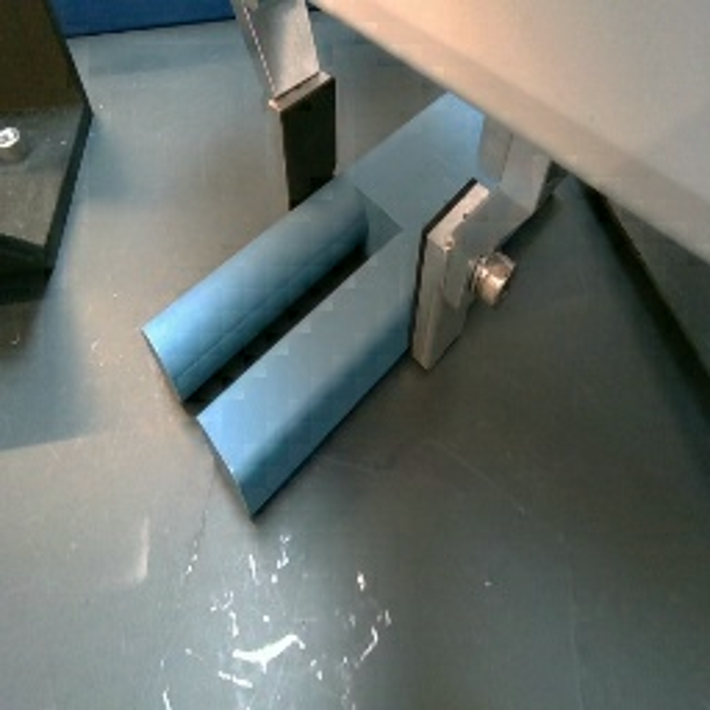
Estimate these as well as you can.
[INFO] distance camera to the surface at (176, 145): 0.190 meters
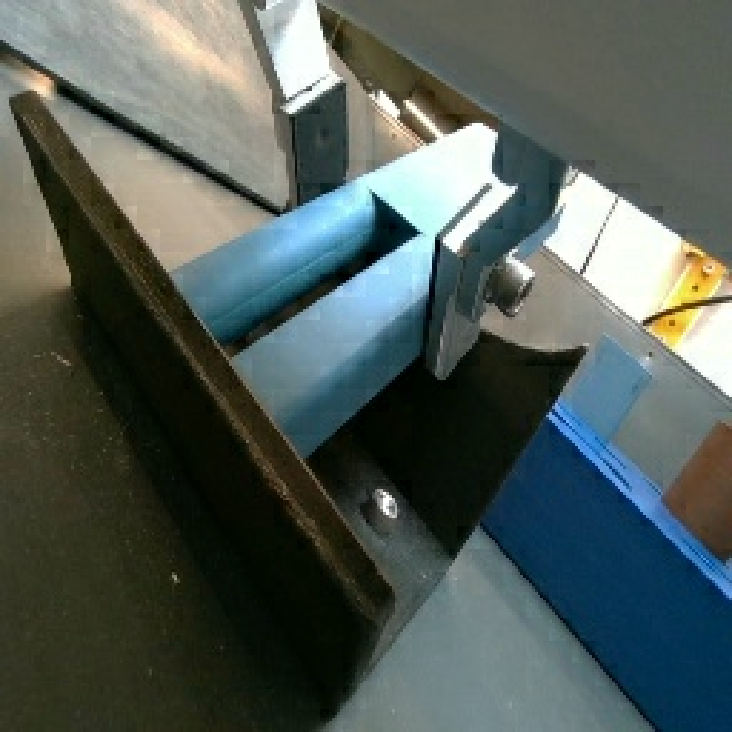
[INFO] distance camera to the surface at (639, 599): 0.182 meters
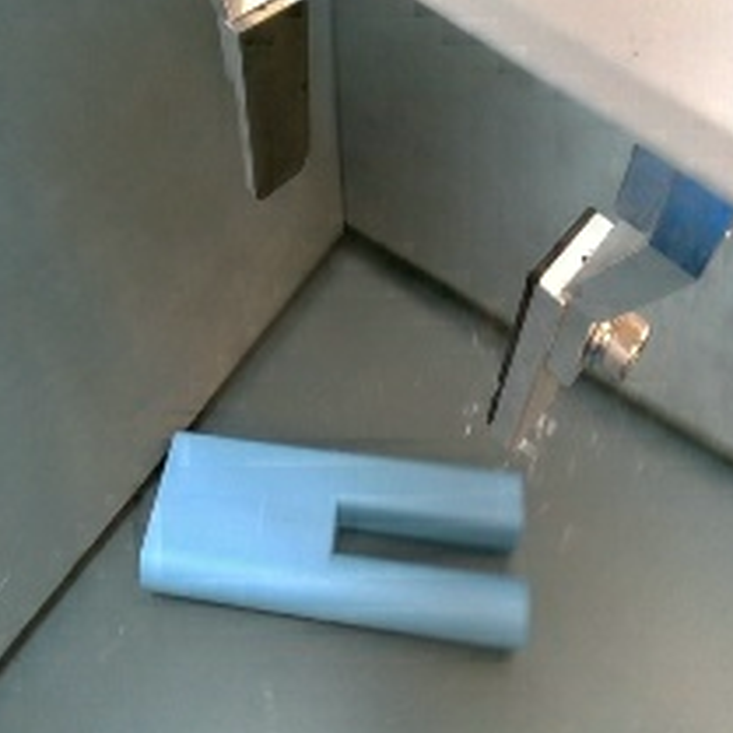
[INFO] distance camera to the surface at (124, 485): 0.237 meters
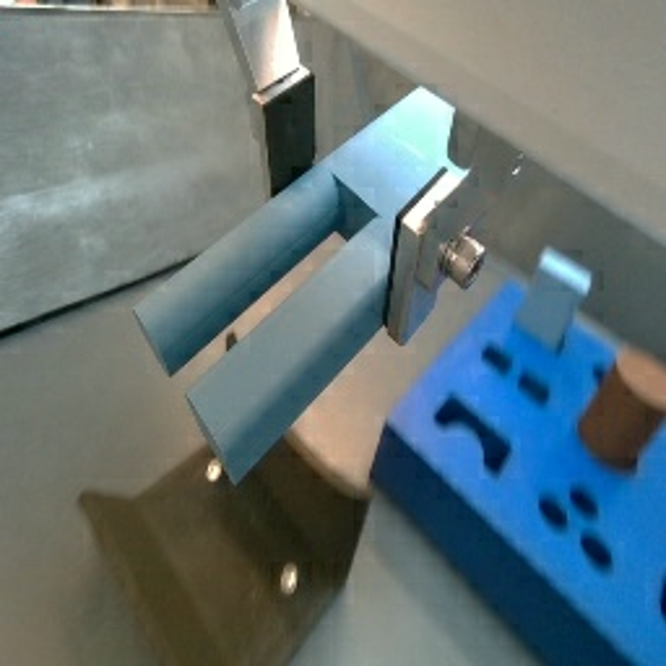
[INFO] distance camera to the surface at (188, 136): 0.444 meters
